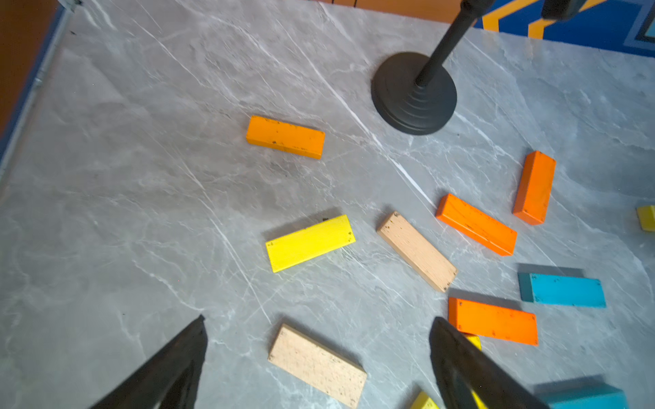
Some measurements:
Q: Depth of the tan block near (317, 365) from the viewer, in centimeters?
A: 20.7
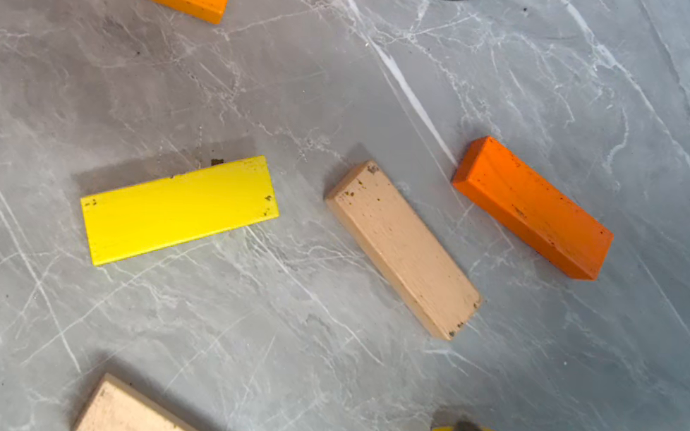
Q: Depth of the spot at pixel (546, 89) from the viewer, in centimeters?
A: 32.1
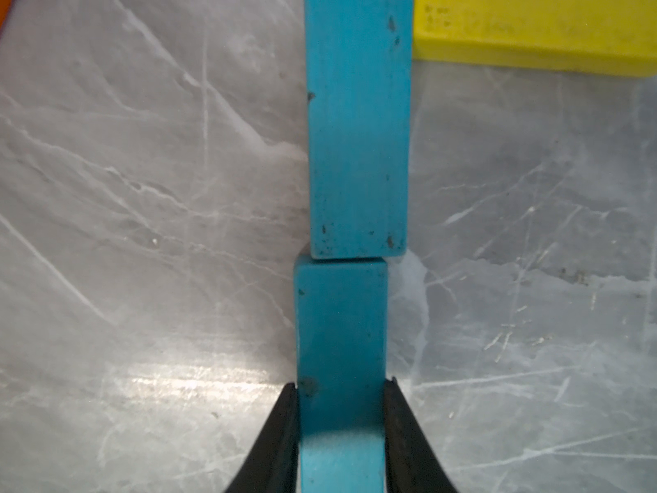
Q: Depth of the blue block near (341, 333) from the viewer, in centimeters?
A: 8.6
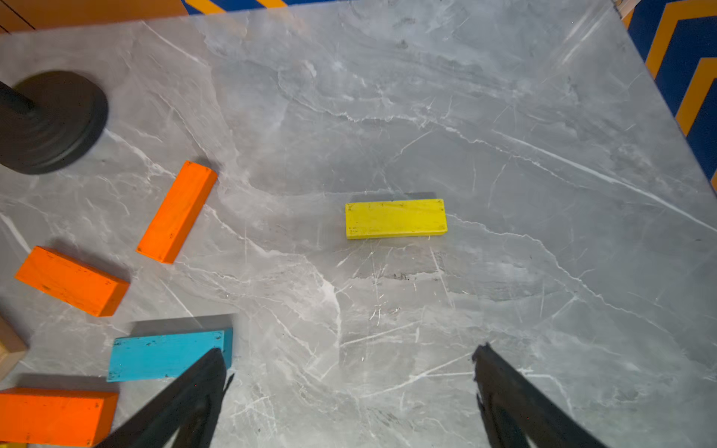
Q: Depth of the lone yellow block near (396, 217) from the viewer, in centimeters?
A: 22.6
